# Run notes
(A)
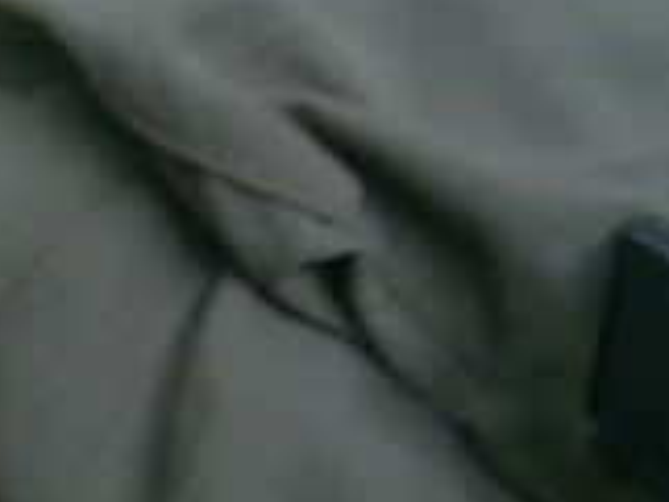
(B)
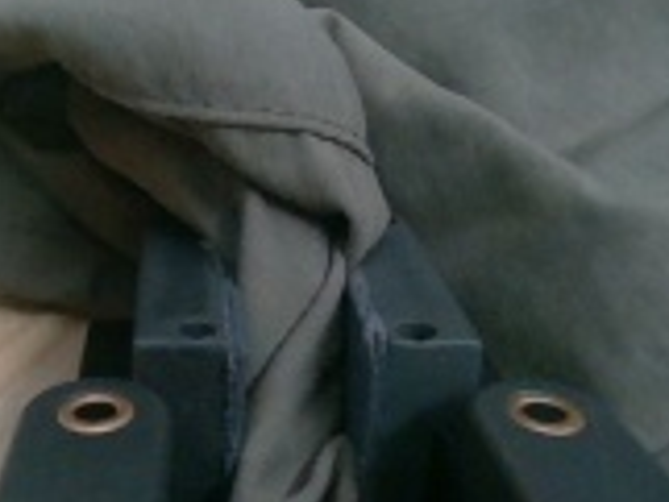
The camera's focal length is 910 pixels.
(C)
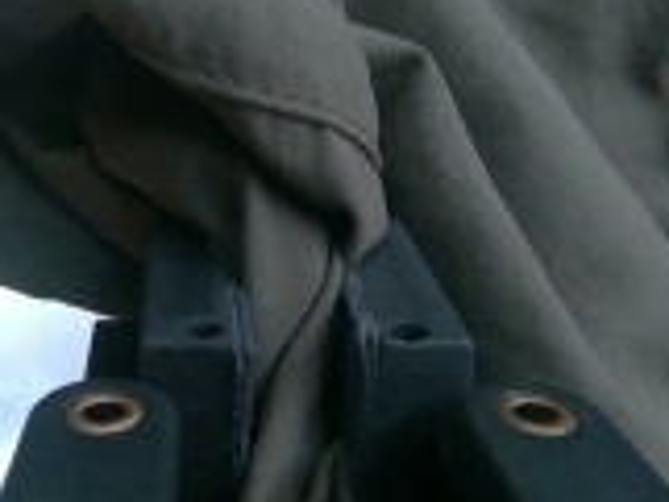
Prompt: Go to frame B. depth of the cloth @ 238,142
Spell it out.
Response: Nine centimetres

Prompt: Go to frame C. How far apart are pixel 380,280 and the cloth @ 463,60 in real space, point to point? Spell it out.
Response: Four centimetres

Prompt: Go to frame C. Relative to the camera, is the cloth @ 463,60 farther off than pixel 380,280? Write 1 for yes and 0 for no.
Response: 1

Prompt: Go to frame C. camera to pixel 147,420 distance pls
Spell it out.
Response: Seven centimetres

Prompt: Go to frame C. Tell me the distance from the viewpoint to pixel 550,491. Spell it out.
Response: Seven centimetres

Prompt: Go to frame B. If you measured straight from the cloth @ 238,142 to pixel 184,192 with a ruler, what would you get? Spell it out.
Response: One centimetre

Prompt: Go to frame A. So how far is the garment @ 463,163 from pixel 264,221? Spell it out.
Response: Two centimetres

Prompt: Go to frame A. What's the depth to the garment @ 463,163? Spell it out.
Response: Nine centimetres

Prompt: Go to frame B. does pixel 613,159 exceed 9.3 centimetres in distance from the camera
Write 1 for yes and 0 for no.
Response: 1

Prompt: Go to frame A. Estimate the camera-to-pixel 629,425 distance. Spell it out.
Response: Nine centimetres

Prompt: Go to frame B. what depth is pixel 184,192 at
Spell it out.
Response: Nine centimetres

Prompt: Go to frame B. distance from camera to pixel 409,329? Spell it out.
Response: Eight centimetres

